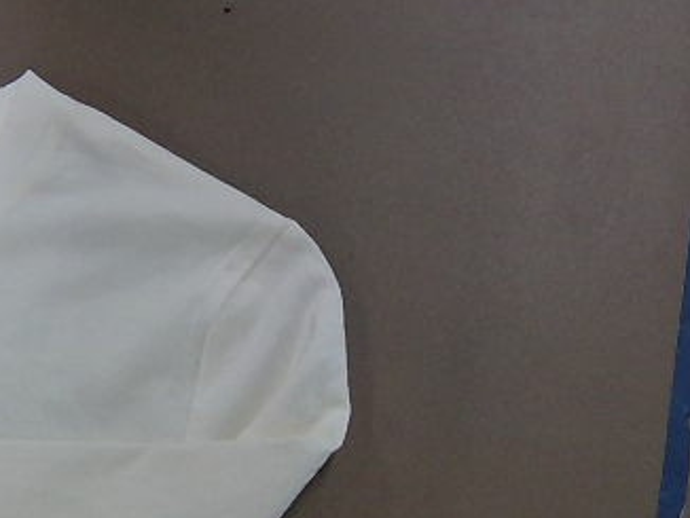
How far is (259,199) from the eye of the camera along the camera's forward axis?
0.416 metres

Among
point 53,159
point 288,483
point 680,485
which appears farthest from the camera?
point 53,159

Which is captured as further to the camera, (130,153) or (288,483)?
(130,153)

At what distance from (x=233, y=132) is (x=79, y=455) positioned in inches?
5.98

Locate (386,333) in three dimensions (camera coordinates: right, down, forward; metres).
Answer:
(0.017, 0.030, 0.400)

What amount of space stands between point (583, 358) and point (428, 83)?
0.134 meters

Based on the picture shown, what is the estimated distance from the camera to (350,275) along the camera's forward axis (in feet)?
1.335

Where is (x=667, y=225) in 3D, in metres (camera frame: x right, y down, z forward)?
(0.131, -0.013, 0.416)

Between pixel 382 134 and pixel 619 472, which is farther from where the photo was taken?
pixel 382 134

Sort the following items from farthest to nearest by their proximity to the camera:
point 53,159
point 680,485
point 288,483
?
point 53,159 → point 680,485 → point 288,483

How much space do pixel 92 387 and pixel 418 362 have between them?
0.133 metres

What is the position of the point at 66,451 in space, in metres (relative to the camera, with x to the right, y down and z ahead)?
(-0.112, 0.077, 0.382)

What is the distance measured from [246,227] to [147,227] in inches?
1.66

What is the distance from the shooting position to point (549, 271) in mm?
409

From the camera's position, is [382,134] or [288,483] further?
[382,134]

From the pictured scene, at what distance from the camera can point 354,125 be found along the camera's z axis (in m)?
0.426

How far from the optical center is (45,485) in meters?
0.377

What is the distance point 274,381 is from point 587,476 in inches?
5.00

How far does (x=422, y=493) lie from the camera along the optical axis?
15.04 inches

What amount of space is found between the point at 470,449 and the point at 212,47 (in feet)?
0.676

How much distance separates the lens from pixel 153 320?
1.304ft

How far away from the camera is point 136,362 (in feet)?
1.287

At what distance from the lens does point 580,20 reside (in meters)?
0.442
